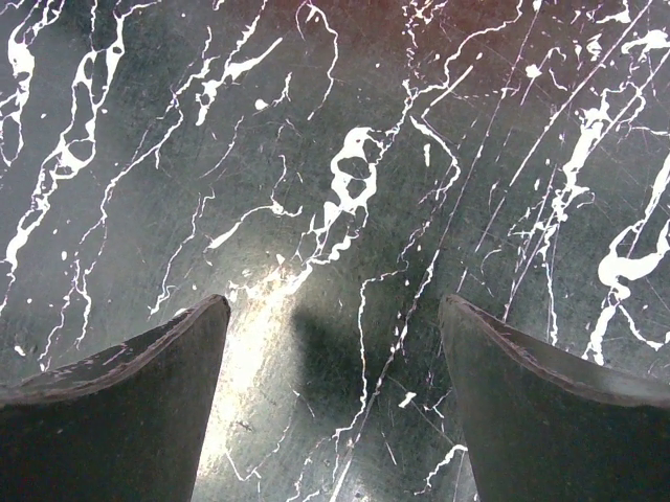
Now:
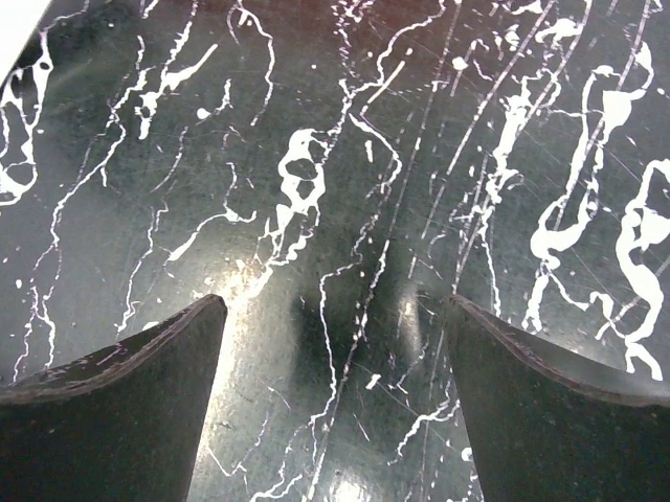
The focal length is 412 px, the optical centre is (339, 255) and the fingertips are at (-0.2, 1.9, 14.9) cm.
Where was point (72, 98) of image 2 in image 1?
[138, 81]
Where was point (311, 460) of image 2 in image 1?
[330, 477]
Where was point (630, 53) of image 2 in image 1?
out of view
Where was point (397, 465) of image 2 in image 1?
[424, 497]
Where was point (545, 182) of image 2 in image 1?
[620, 203]
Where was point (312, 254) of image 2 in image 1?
[356, 256]
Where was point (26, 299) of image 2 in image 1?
[68, 272]
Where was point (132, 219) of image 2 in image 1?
[179, 202]
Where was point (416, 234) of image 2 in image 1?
[469, 246]
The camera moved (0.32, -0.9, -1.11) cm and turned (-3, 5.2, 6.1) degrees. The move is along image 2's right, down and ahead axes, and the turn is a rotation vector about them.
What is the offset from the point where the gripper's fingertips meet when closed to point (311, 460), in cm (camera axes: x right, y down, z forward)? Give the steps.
Match in image 1: (330, 477)
Lens distortion: small
Corrected for the turn = (330, 477) rotated by (3, -5.2, -6.1) degrees = (315, 452)
Disparity in y = 452 - 460 = -8 px, too small to triangulate
Depth ≈ 19.7 cm
Right of the camera = (x - centre x) * depth / focal length = (311 - 339) * 19.7 / 412 = -1.3 cm
Down from the camera = (y - centre y) * depth / focal length = (460 - 255) * 19.7 / 412 = 9.8 cm
Offset = (right, down, depth) - fingertips = (-1.3, 9.8, 19.7) - (-0.2, 1.9, 14.9) = (-1.1, 7.9, 4.8) cm
If I closed now, would that point be between the fingertips? no
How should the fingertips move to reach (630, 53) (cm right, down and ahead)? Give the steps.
Match in image 1: out of view, so can't triangulate
Depth ≈ 20.4 cm
Right of the camera ≈ 14.7 cm
Down from the camera ≈ -10.2 cm
Offset = (right, down, depth) - fingertips = (14.7, -10.2, 20.4) - (-0.2, 1.9, 14.9) = (14.9, -12.1, 5.5) cm
If I closed now, would that point be between the fingertips? no
